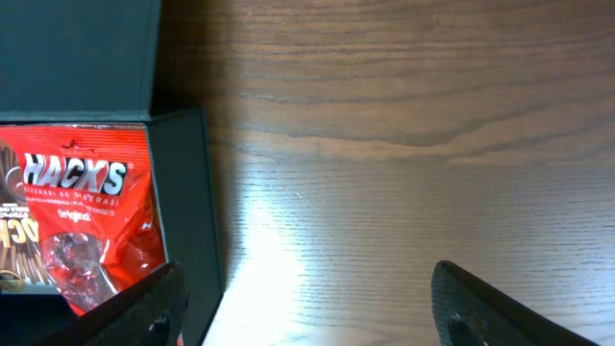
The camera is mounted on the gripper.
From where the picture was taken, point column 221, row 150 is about 25.5 cm away.
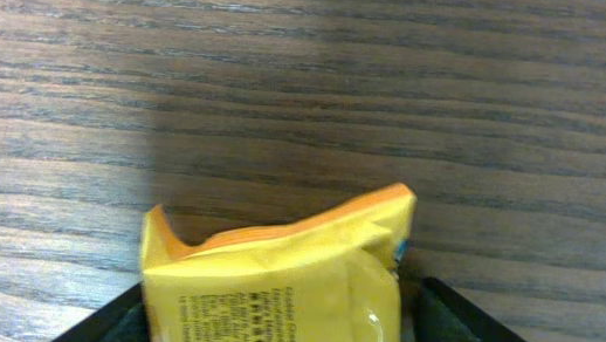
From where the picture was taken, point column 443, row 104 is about 9.3 cm away.
